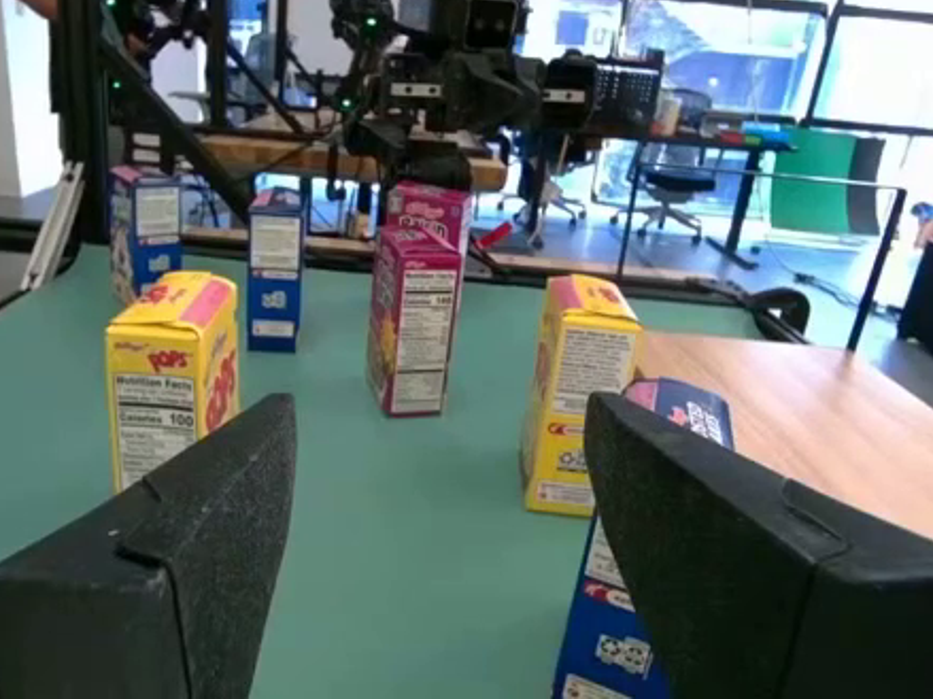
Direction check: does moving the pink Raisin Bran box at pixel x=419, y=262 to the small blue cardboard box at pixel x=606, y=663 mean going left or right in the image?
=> right
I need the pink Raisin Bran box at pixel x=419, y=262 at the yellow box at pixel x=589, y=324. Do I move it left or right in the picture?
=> right
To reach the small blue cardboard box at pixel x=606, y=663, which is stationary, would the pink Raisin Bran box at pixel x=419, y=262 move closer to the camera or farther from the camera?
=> closer
